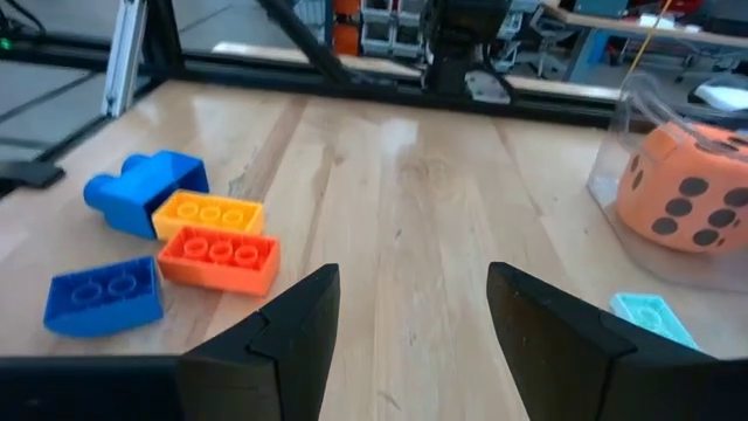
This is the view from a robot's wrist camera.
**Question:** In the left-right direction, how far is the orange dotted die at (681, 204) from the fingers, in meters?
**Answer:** Right: 0.219 meters

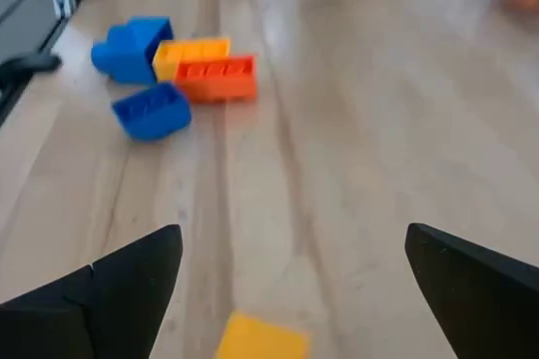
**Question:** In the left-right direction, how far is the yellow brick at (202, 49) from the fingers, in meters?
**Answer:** Left: 0.063 meters

